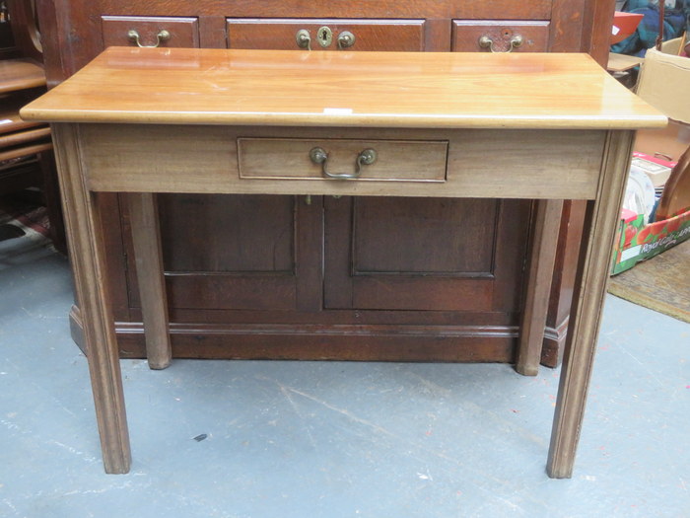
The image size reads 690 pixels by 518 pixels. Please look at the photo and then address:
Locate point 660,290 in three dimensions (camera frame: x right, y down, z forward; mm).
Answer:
(1085, 108, 2416)

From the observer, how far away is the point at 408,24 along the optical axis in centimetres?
163

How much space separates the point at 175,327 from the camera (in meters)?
1.97

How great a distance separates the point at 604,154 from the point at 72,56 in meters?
1.22

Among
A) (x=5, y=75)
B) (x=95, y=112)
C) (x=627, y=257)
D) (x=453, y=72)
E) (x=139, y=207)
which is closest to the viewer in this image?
(x=95, y=112)

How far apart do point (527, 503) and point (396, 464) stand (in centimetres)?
30

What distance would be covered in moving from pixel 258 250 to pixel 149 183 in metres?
0.63

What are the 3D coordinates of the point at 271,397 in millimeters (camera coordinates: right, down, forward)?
(-192, 361, 1838)

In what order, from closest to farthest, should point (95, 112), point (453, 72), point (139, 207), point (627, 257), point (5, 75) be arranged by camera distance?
point (95, 112)
point (453, 72)
point (139, 207)
point (5, 75)
point (627, 257)

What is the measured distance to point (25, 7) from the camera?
2.26m

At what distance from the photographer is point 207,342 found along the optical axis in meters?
1.98

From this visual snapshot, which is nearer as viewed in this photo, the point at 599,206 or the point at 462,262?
the point at 599,206

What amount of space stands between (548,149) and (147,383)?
1.22m

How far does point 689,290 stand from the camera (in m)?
2.43

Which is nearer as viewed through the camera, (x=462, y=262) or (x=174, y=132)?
(x=174, y=132)

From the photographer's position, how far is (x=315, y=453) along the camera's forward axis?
5.38 ft

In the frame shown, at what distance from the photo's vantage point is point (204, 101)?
1231 millimetres

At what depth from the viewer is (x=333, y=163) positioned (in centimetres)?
126

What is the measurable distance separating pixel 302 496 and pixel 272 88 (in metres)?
0.85

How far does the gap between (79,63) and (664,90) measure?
2.34 meters

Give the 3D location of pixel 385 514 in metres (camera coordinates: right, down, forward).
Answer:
(0.09, 0.53, 1.47)

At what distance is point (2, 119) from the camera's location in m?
2.01

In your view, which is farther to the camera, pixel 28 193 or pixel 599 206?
pixel 28 193
